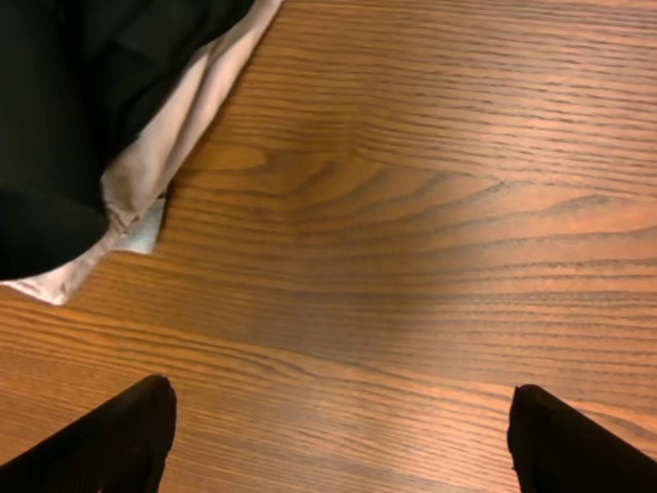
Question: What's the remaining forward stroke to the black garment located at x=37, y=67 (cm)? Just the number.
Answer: 7.9

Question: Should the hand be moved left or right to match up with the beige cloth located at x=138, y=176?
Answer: left

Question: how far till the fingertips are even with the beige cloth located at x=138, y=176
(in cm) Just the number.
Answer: 11.7

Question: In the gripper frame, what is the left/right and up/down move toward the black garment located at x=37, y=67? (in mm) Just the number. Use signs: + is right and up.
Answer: -95, 58

